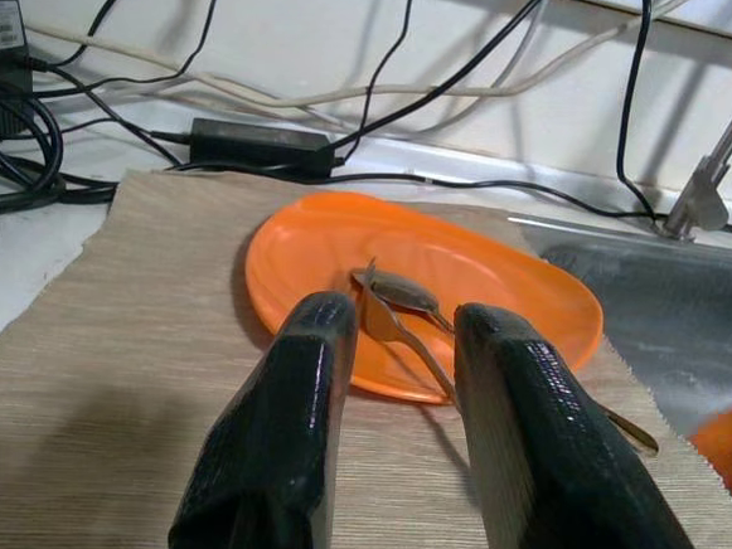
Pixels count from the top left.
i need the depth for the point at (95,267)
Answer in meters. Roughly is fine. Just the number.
0.29

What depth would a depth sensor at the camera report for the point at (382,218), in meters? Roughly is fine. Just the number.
0.41

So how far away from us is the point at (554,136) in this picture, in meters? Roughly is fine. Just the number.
0.57

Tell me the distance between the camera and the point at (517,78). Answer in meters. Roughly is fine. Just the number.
0.53

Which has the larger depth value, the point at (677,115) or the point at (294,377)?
point at (677,115)

